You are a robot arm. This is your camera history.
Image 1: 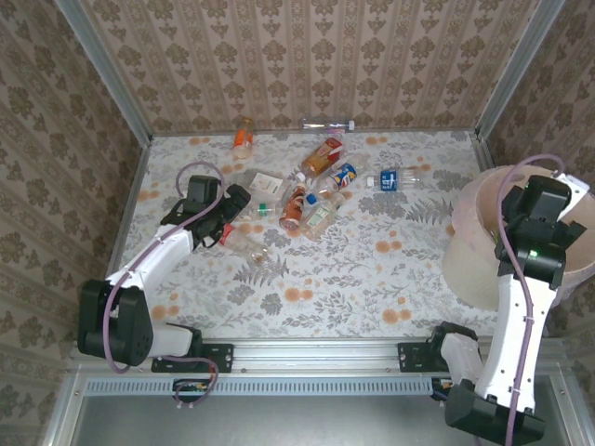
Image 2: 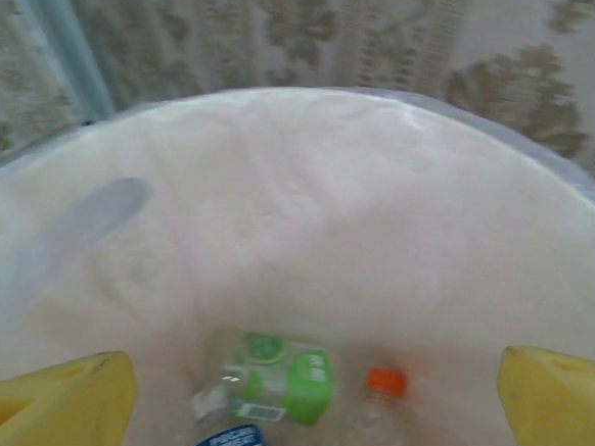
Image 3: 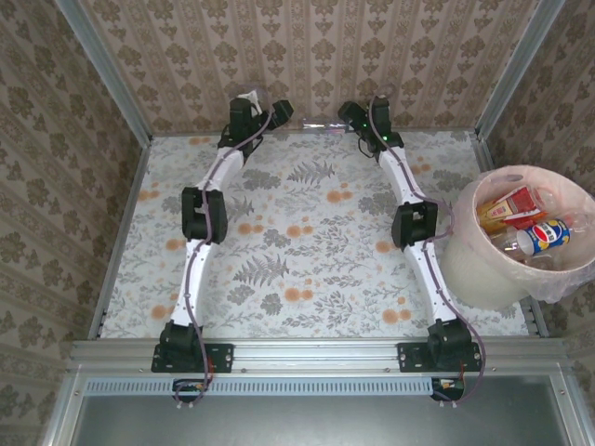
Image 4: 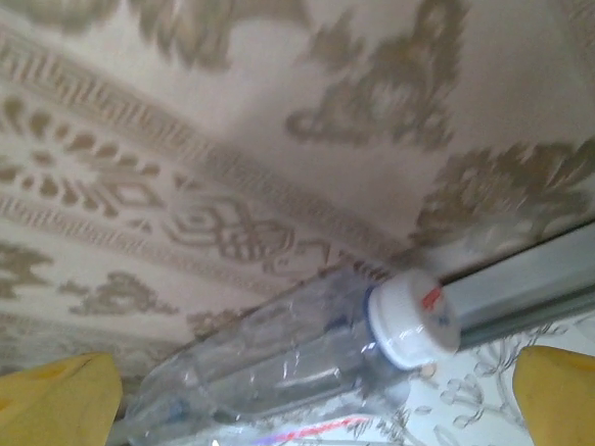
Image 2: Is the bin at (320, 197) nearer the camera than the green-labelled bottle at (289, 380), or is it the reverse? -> the bin
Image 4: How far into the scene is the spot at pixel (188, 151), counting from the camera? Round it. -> ~10 centimeters
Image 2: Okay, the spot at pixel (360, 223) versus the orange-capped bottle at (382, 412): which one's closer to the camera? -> the spot at pixel (360, 223)
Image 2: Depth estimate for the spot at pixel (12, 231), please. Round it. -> ~15 centimeters
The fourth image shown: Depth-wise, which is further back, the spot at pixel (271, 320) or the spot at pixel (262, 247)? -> the spot at pixel (271, 320)
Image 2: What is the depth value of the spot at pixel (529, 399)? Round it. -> ~8 centimeters
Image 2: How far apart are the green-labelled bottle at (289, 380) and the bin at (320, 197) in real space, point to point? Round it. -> ~16 centimeters
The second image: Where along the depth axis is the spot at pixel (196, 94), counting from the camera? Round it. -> ~39 centimeters
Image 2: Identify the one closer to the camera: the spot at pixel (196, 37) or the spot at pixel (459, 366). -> the spot at pixel (459, 366)
